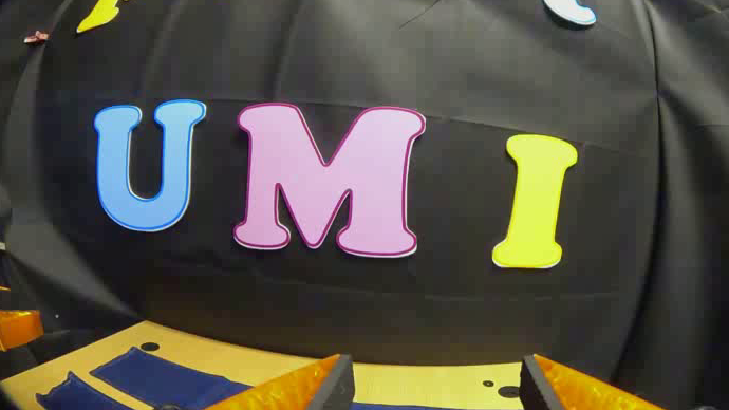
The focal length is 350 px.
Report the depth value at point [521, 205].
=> 57.4 centimetres
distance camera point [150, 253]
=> 64.2 centimetres
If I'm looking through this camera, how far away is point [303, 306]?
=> 63.9 centimetres
